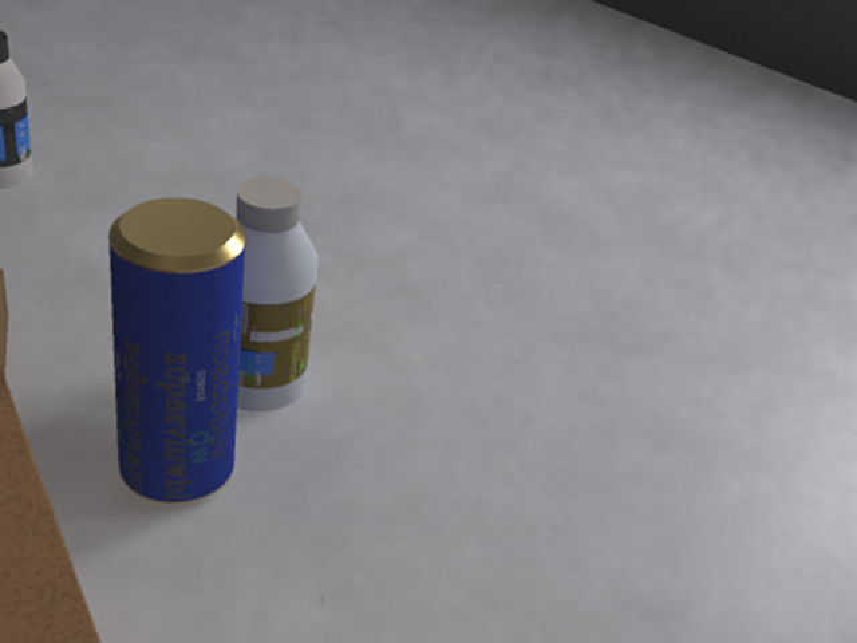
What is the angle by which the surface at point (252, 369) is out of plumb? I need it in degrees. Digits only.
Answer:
0
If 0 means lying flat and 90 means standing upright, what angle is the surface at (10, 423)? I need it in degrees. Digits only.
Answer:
0
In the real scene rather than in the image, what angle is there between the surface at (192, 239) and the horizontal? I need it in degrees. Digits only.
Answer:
0
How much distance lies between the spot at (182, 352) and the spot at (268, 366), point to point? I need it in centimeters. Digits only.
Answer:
10
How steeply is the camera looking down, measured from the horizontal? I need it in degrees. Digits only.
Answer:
35
